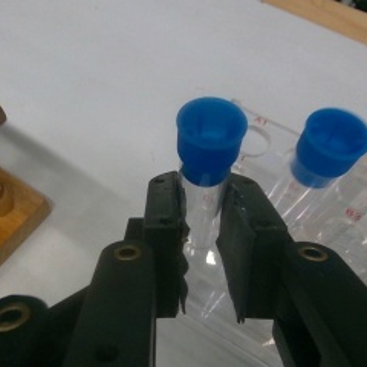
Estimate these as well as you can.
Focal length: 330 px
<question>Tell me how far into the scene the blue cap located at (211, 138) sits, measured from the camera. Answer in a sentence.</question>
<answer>Measured from the camera, the blue cap located at (211, 138) is 72 mm away.</answer>
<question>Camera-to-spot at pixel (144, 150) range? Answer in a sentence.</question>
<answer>The distance between the lens and the spot at pixel (144, 150) is 223 mm.</answer>
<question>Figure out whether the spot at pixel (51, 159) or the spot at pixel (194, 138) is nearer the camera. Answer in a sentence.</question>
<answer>Comparing how far the spot at pixel (194, 138) and the spot at pixel (51, 159) are from the camera, the nearer is the spot at pixel (194, 138).</answer>
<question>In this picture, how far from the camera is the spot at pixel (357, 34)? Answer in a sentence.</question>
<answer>The camera depth at the spot at pixel (357, 34) is 356 mm.</answer>
